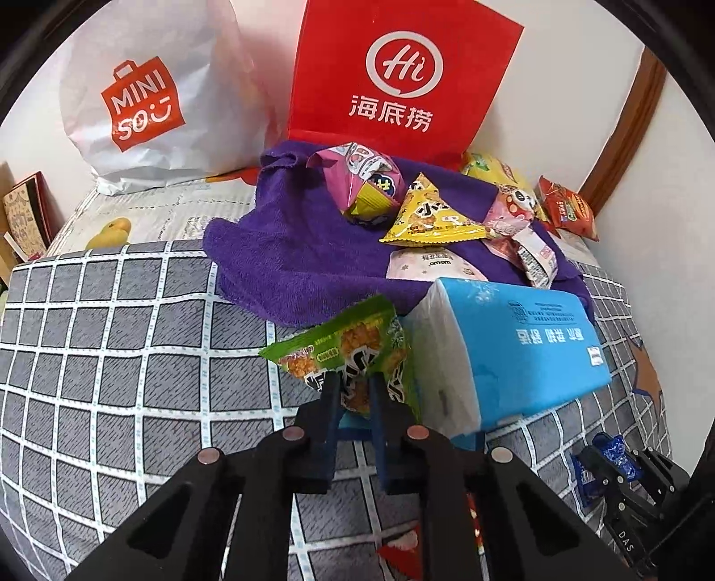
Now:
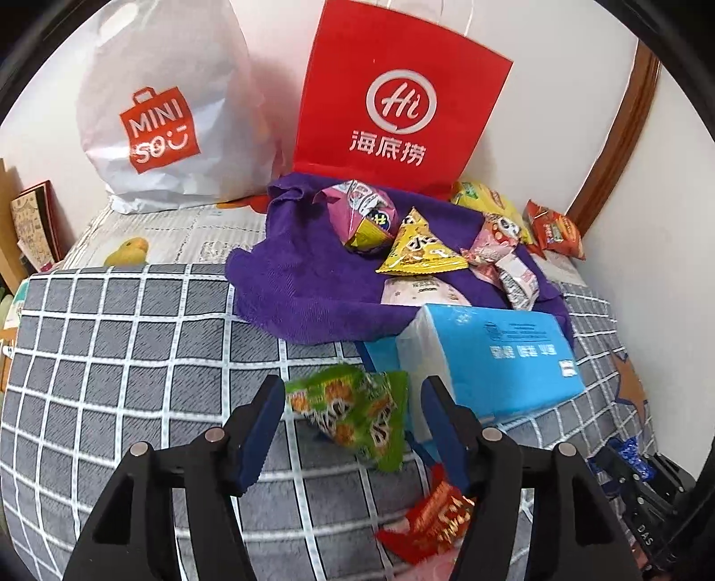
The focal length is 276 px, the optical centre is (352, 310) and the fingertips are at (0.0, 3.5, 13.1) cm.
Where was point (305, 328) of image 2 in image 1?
[297, 308]
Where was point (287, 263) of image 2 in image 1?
[274, 233]
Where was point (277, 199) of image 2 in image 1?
[268, 167]
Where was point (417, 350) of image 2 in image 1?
[429, 334]
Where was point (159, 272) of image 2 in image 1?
[138, 251]
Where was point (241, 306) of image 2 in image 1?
[224, 285]
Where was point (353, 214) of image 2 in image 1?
[353, 179]
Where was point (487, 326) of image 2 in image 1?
[511, 306]
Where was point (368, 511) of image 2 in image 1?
[370, 525]
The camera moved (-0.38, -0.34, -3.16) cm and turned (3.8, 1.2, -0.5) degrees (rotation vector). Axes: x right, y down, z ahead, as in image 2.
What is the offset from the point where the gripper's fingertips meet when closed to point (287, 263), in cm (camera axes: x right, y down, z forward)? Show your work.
Match in image 1: (274, 233)
Lens distortion: too large to triangulate
Estimated depth ~ 19.8 cm
Right of the camera ~ -4.9 cm
Down from the camera ~ -3.5 cm
Offset = (right, down, depth) - fingertips = (-4.9, -3.5, 19.8) - (0.0, 3.5, 13.1) = (-4.9, -7.0, 6.7) cm
Between the fingers? no
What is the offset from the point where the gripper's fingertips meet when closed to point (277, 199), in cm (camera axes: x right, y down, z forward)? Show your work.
Match in image 1: (268, 167)
Lens distortion: too large to triangulate
Estimated depth ~ 25.4 cm
Right of the camera ~ -7.6 cm
Down from the camera ~ -11.3 cm
Offset = (right, down, depth) - fingertips = (-7.6, -11.3, 25.4) - (0.0, 3.5, 13.1) = (-7.6, -14.8, 12.3) cm
Between the fingers? no
